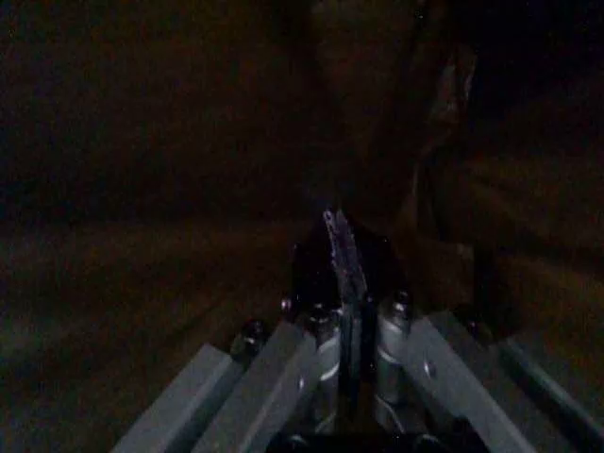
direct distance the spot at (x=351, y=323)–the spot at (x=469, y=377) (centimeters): 3.7
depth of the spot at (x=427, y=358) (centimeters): 7.9
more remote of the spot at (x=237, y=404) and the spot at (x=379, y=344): spot at (x=379, y=344)
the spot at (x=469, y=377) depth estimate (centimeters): 6.6
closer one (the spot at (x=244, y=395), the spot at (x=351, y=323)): spot at (x=244, y=395)
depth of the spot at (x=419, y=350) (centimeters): 8.3
